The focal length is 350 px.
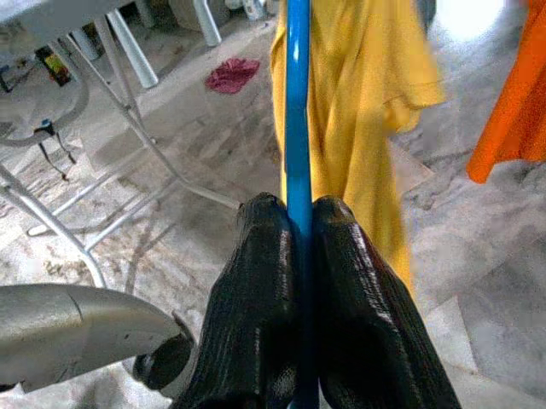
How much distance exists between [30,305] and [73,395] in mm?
744

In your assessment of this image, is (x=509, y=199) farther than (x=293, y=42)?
Yes

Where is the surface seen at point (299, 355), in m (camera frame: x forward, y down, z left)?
(0.061, 0.027, -0.005)

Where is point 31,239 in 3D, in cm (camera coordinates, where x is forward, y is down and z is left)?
(123.4, 12.7, 86.7)

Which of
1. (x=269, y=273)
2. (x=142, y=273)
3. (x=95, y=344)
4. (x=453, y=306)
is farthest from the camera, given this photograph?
(x=142, y=273)

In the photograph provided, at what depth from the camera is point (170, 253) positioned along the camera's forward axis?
1038 millimetres

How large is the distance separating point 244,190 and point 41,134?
0.573 meters

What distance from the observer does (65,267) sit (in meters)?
1.118

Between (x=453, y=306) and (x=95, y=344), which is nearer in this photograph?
(x=95, y=344)

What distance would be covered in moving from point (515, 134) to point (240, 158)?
0.790 metres

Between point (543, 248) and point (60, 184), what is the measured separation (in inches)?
62.72

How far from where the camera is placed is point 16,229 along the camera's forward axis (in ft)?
4.212

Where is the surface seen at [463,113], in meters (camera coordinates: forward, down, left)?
(1.114, -0.294, -0.622)

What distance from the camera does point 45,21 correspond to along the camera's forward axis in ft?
1.548

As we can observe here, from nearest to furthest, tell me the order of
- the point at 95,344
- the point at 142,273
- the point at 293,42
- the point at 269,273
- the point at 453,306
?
1. the point at 269,273
2. the point at 293,42
3. the point at 95,344
4. the point at 453,306
5. the point at 142,273

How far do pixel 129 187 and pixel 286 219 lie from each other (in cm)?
128.7

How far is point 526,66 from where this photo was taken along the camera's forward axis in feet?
2.128

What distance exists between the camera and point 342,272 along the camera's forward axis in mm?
65

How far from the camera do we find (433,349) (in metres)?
0.059

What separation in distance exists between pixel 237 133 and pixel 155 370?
37.51 inches

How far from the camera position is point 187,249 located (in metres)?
1.034

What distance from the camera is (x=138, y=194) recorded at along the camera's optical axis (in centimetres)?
121.8

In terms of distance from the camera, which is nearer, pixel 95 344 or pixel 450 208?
pixel 95 344
